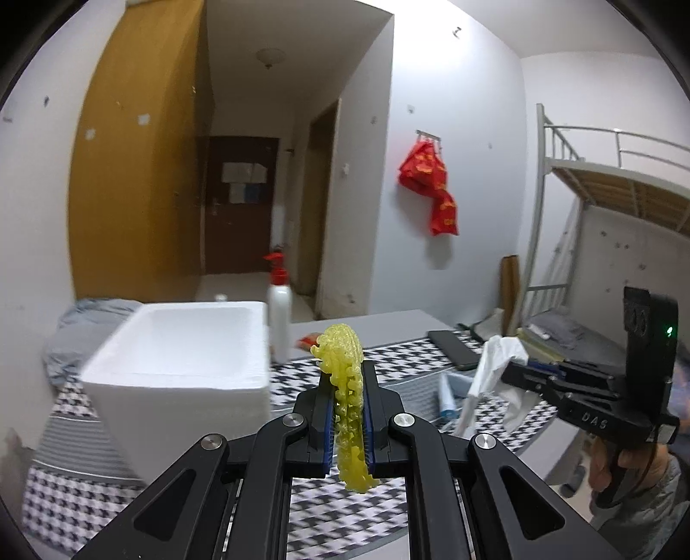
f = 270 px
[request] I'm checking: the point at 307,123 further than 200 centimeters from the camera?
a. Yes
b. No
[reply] a
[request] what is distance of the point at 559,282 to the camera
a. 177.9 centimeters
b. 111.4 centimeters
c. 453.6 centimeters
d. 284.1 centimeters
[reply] a
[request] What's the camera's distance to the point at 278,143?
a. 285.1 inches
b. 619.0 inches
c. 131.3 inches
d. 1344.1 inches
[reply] c
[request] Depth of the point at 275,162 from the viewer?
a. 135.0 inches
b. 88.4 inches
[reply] a
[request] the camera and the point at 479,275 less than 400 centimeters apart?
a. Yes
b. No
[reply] a
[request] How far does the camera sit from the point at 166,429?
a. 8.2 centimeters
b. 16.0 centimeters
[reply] b
